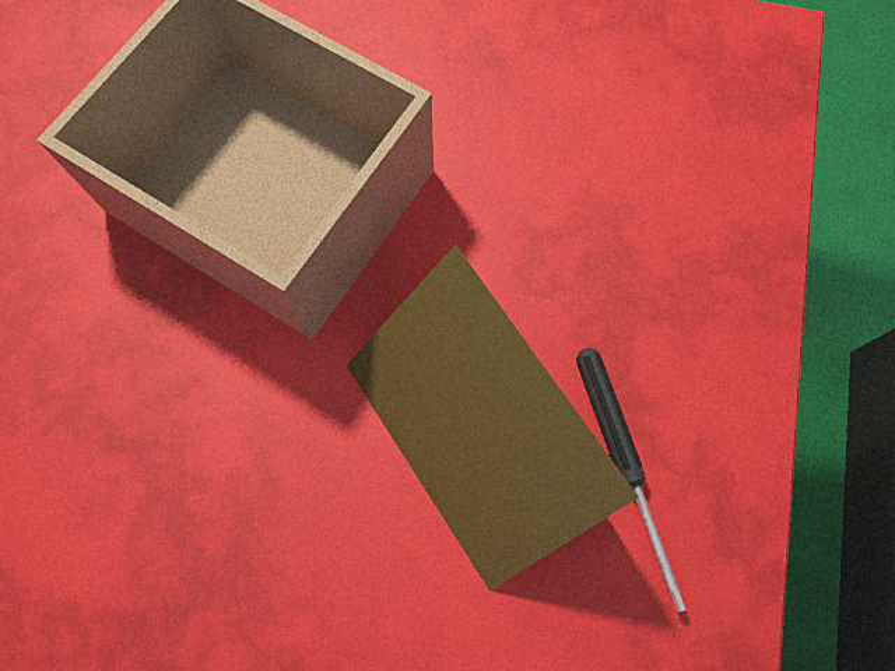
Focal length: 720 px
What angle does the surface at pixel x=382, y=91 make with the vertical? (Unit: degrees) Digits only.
0
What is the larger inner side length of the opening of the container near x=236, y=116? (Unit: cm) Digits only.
14
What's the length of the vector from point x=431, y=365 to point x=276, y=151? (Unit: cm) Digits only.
18
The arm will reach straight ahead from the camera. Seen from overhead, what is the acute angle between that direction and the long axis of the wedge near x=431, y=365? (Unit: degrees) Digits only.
34
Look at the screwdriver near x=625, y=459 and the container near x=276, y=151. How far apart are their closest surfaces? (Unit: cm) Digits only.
13
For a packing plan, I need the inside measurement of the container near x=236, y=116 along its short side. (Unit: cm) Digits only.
12
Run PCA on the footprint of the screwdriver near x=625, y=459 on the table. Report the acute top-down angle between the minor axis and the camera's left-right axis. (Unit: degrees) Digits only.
17
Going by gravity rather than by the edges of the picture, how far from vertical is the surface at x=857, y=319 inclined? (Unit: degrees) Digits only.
90
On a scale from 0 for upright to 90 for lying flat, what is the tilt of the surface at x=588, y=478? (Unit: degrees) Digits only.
45
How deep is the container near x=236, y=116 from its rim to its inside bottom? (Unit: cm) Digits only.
7
